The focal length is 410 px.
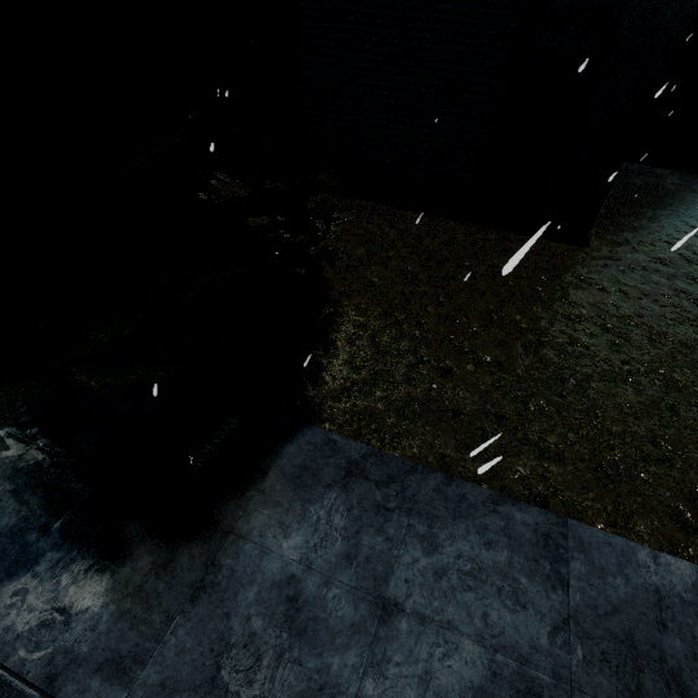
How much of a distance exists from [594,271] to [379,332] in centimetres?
458

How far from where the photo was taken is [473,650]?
2656 millimetres

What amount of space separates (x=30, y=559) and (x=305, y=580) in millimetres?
1981

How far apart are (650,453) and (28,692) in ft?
17.9

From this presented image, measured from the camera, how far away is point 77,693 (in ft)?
7.57

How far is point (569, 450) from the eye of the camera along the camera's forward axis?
4.25m

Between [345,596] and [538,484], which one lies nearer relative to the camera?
[345,596]

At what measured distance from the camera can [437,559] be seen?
10.2 ft

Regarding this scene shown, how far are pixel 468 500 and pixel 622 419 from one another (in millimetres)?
2392

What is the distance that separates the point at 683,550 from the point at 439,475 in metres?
2.11

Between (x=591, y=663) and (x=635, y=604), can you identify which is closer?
(x=591, y=663)

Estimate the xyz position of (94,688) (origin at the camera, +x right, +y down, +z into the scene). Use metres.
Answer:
(-1.51, 2.02, 2.33)

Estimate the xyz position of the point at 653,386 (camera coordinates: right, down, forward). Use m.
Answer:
(3.75, 0.48, 5.14)

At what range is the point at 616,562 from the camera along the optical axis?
3.21m

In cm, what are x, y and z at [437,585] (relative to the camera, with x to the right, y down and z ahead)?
(64, 173, 296)

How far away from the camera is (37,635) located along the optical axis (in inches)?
98.7

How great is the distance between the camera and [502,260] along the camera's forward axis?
7535 mm

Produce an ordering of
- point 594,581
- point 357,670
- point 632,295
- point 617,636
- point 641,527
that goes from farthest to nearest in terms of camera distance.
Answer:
1. point 632,295
2. point 641,527
3. point 594,581
4. point 617,636
5. point 357,670

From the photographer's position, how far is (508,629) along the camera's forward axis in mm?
2776

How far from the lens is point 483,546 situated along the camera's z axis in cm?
322

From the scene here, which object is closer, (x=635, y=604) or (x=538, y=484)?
(x=635, y=604)

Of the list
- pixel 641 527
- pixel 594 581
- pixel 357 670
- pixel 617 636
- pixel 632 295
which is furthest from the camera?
pixel 632 295

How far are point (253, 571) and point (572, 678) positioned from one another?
222 centimetres
